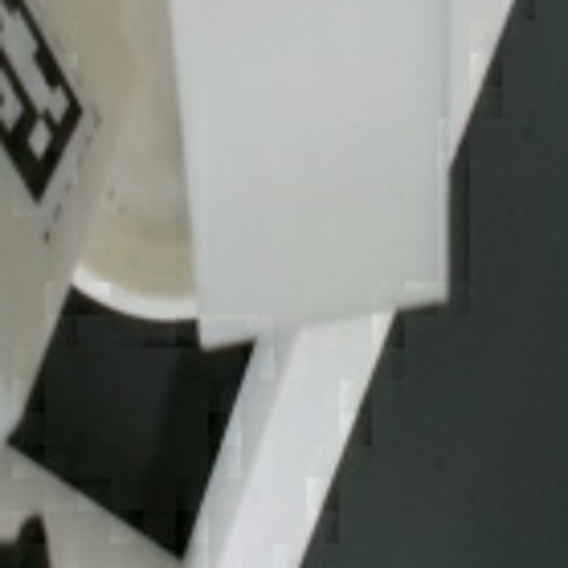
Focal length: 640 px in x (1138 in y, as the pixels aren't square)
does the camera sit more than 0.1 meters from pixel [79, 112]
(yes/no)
Yes
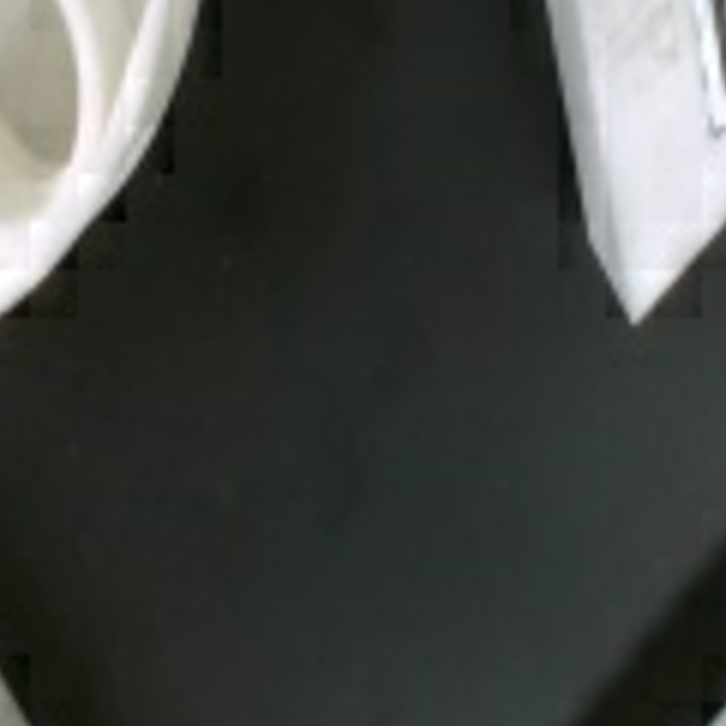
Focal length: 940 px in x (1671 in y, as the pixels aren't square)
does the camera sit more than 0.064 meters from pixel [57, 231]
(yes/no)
Yes
